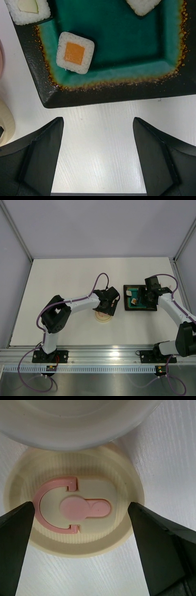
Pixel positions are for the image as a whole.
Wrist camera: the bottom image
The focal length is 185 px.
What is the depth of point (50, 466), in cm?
13.7
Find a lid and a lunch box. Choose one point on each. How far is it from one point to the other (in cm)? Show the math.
Lid: at (74, 535), depth ≈ 17.0 cm
Lunch box: at (75, 508), depth ≈ 15.2 cm
Gap across the image ≈ 2.7 cm
Depth gap = 17.0 − 15.2 = 1.8 cm
Total distance = √(gap across the image² + depth gap²) = √(2.7² + 1.8²) = 3.2 cm
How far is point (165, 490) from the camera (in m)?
0.166
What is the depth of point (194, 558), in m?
0.065
